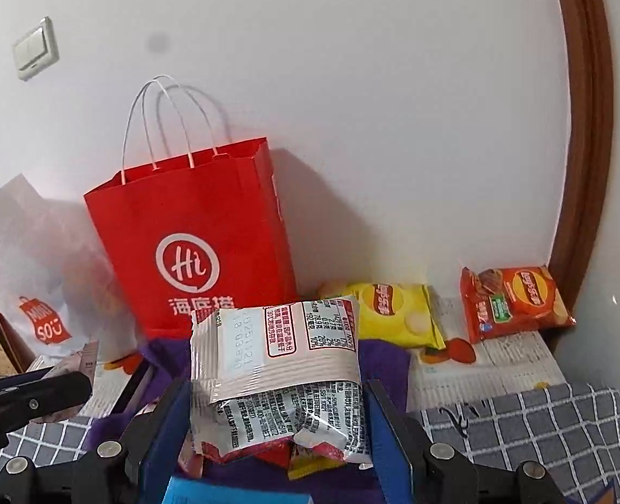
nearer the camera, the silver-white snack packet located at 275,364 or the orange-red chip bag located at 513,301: the silver-white snack packet
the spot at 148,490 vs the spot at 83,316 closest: the spot at 148,490
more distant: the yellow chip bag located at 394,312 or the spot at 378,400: the yellow chip bag located at 394,312
